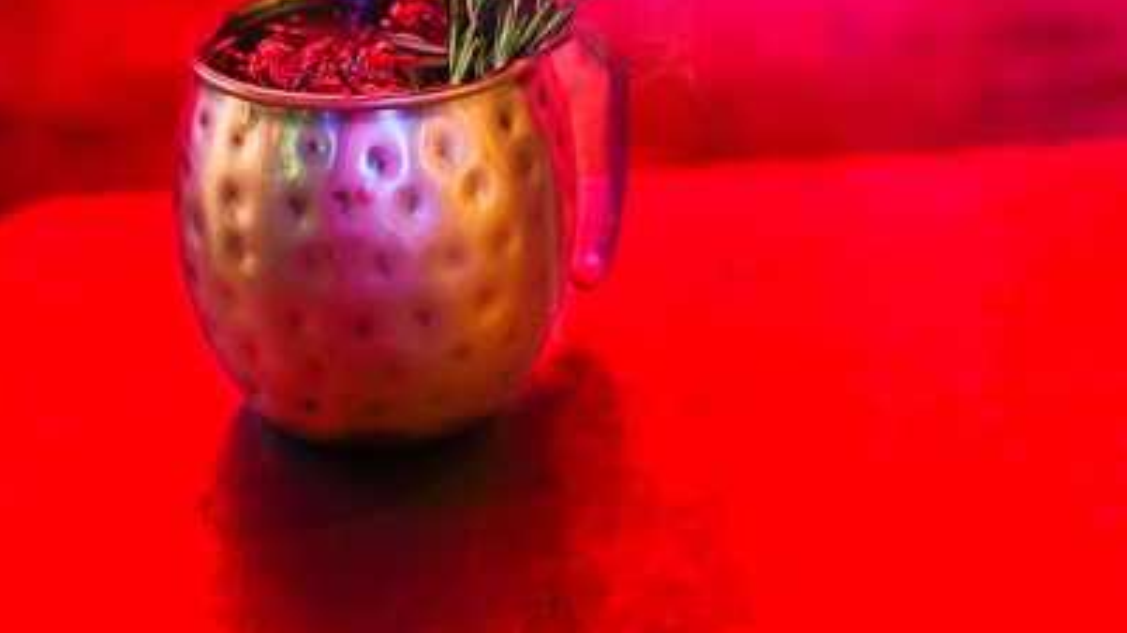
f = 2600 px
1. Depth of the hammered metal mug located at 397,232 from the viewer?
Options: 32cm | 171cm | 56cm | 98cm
56cm
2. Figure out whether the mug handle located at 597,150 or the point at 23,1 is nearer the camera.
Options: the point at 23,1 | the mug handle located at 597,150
the mug handle located at 597,150
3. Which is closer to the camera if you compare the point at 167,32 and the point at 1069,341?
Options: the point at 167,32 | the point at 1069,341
the point at 1069,341
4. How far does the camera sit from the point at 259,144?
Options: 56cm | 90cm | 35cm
56cm
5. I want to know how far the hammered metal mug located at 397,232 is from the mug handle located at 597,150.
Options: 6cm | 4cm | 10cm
10cm
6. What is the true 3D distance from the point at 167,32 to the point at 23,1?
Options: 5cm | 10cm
5cm
